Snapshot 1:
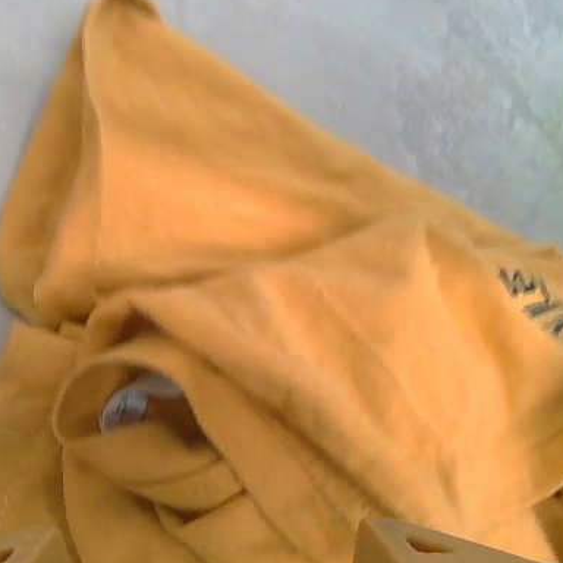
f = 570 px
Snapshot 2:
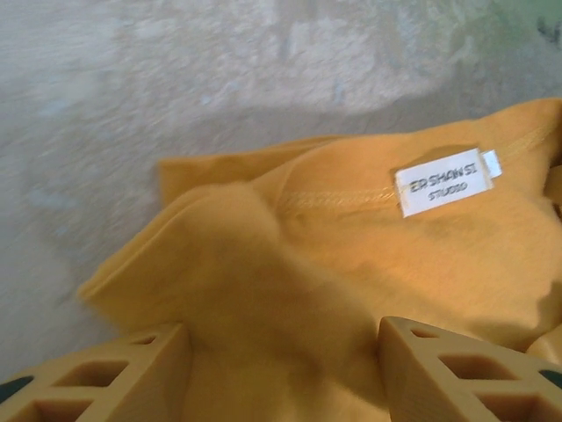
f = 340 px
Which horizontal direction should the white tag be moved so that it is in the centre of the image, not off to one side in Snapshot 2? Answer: Left.
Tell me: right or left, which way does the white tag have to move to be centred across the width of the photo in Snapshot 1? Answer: Right.
